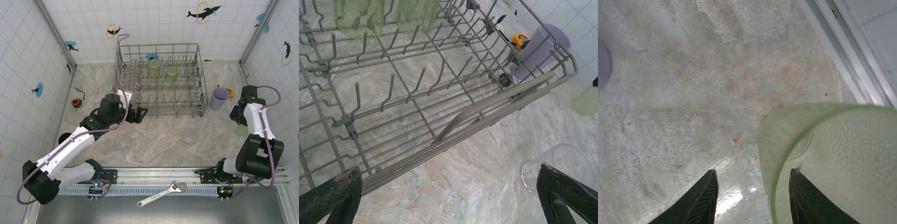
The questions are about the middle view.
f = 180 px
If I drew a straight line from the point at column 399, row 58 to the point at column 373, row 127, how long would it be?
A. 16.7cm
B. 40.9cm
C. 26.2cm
A.
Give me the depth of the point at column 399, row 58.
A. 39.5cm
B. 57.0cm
A.
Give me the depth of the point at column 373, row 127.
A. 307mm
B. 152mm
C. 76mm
A.
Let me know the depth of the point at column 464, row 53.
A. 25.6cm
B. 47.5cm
B.
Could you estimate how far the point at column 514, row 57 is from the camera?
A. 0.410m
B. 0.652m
A.
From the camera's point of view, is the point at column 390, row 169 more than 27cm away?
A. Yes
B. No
B.
